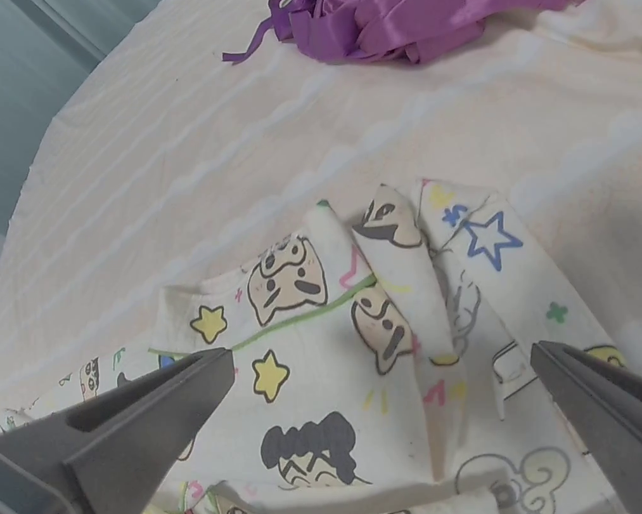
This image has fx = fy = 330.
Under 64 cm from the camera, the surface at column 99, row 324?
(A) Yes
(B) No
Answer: (A)
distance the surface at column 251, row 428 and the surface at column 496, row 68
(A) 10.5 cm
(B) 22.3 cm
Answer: (B)
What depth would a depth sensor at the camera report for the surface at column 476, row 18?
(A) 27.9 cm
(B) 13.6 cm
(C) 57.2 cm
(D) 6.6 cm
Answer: (B)
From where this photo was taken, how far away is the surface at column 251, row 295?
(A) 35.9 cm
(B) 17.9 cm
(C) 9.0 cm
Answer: (B)
